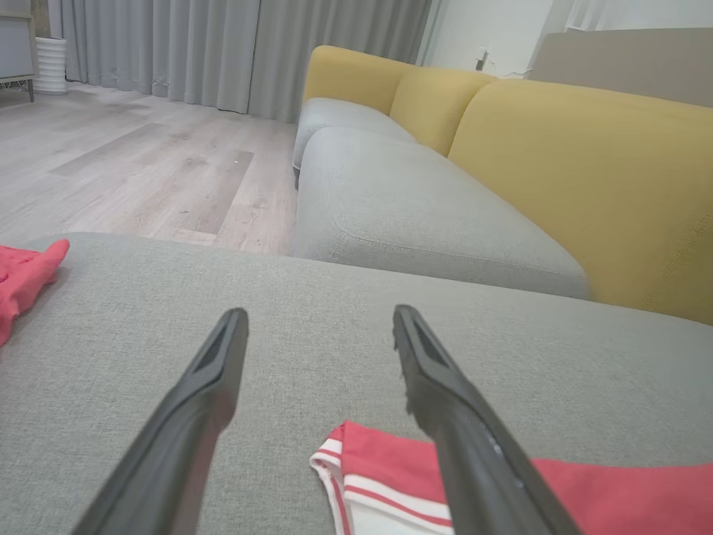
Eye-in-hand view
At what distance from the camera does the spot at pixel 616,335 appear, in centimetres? 46.5 cm
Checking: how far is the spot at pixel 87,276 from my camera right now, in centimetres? 32.7 cm
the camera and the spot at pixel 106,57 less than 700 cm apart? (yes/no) yes
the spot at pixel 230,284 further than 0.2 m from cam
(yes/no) yes
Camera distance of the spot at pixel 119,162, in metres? 1.645 m
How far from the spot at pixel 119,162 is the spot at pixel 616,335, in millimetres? 1922 mm
